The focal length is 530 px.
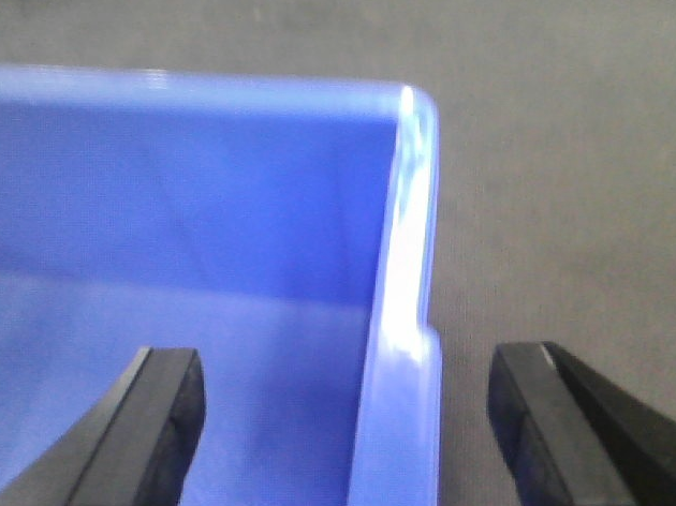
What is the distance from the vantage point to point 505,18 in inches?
22.85

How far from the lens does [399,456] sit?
6.09 inches

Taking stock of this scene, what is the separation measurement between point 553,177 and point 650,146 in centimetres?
9.5

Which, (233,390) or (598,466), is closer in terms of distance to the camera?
(598,466)

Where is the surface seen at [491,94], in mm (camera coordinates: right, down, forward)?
(148, -153, 509)

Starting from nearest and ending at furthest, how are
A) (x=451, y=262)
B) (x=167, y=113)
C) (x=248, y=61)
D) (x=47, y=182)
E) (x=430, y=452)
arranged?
(x=430, y=452) < (x=167, y=113) < (x=47, y=182) < (x=451, y=262) < (x=248, y=61)

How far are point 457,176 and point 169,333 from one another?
264mm

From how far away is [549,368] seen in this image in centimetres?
10.3

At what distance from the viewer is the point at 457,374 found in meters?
0.349

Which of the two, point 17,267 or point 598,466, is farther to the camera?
point 17,267

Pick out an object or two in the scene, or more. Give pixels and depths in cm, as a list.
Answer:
- bin [189,233]: 33.9 cm

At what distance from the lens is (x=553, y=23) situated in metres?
0.570

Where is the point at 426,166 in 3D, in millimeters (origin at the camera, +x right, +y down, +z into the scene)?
(34, -33, 201)

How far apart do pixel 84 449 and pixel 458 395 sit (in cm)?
28.8

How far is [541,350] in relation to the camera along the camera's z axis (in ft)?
0.355

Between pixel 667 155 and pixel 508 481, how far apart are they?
314 millimetres

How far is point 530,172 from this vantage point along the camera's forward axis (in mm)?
450

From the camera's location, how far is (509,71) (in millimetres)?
529
